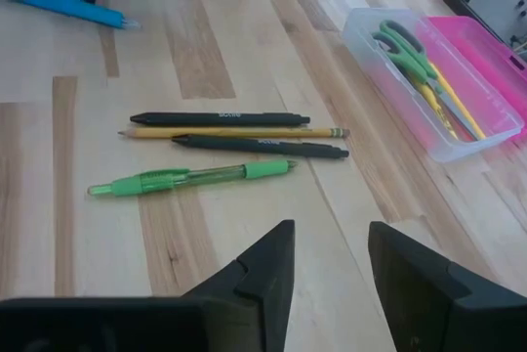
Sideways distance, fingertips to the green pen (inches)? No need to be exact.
Just about 3 inches left.
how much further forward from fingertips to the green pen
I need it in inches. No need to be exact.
Roughly 4 inches.
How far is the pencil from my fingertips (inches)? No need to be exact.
The fingertips are 7 inches from the pencil.
